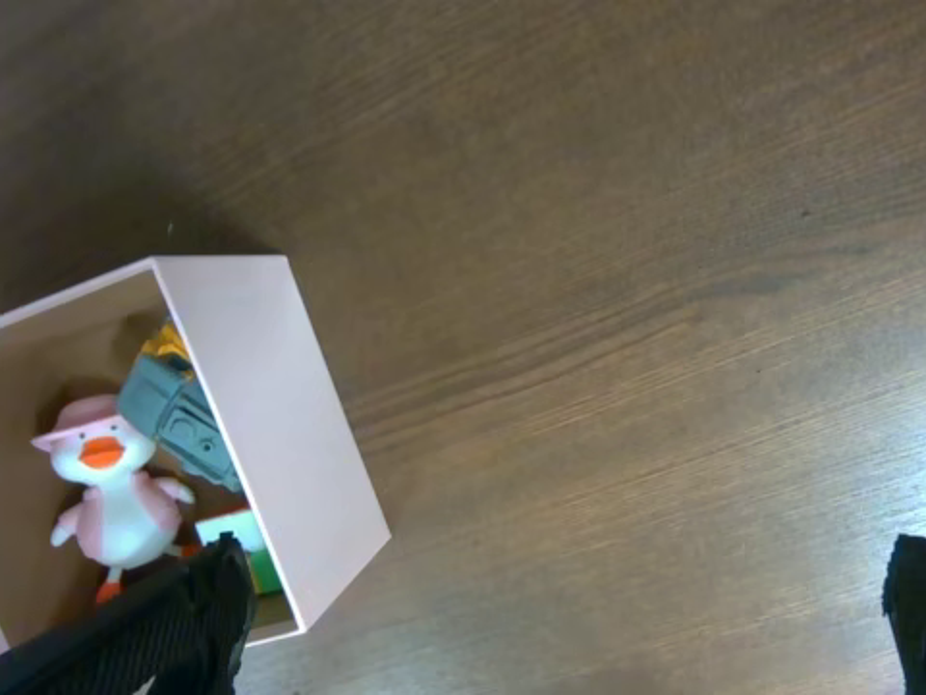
how far from the pink hat are the gripper tips right now
In mm, please. A rough figure will do.

385 millimeters

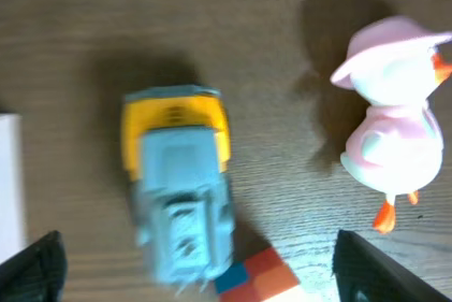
how far from the pink hat are the gripper tips right now
In mm, please. A rough figure will do.

169 millimeters

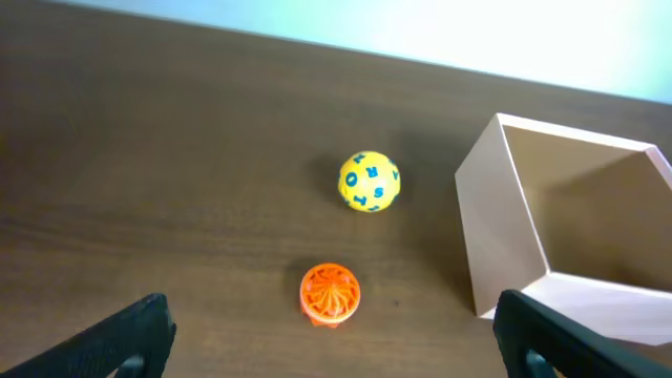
how far from the yellow ball are the gripper tips right now
In mm, please. A rough figure will do.

245 millimeters

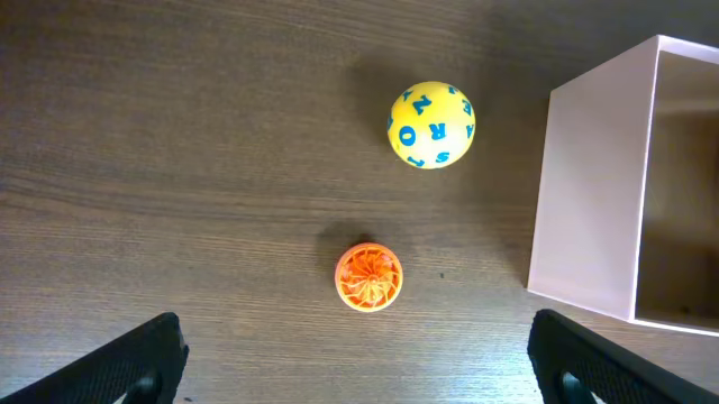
how far from the yellow ball are the gripper tips right now
In mm, please. A rough figure will do.

187 millimeters

